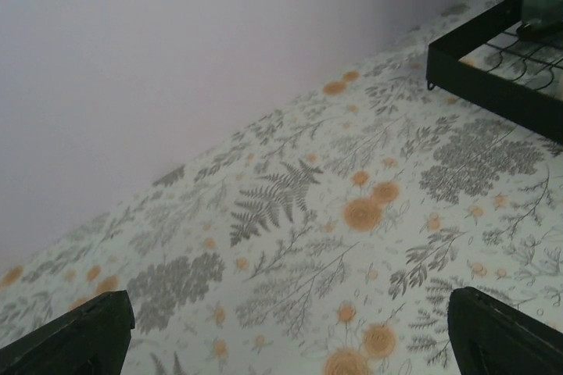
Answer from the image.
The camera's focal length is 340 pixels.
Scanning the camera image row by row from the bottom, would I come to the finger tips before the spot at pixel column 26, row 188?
yes

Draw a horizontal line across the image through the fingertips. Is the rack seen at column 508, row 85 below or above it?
above

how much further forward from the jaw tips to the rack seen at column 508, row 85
13 inches

